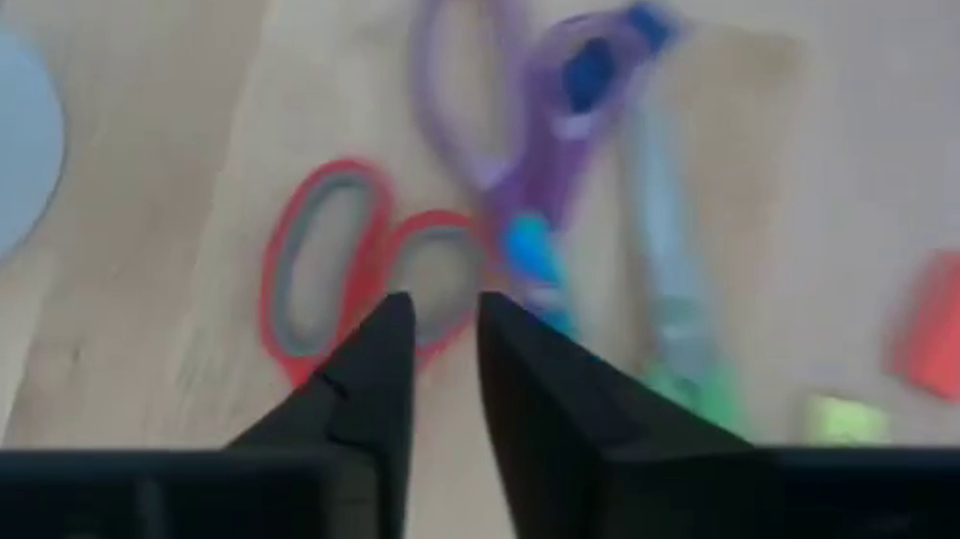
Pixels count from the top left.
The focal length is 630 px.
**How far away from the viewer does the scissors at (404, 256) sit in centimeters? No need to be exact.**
Roughly 21 cm from the viewpoint.

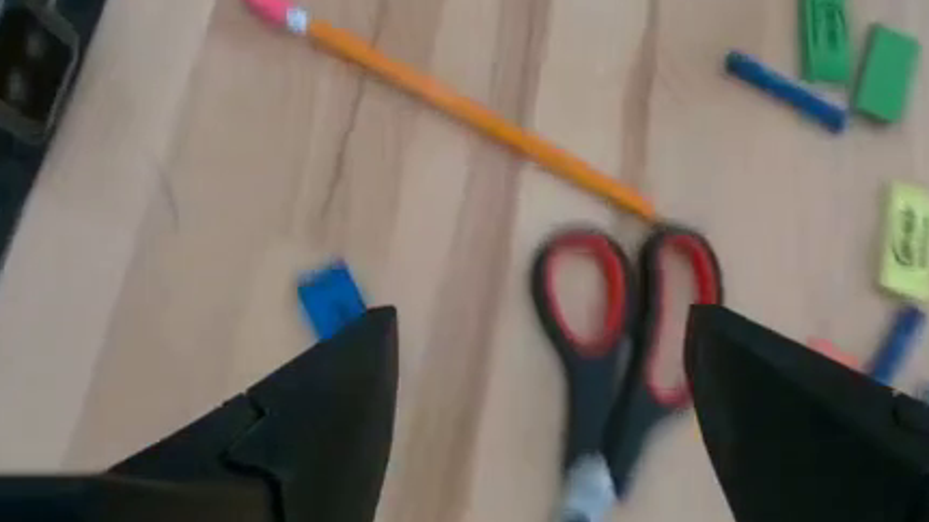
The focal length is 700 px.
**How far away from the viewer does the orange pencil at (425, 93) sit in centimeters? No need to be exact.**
Roughly 28 cm from the viewpoint.

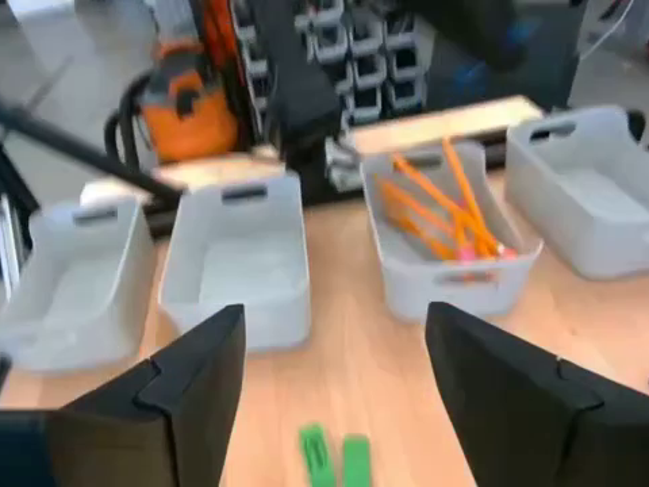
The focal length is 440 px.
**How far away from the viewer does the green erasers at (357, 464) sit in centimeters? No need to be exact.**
Roughly 33 cm from the viewpoint.

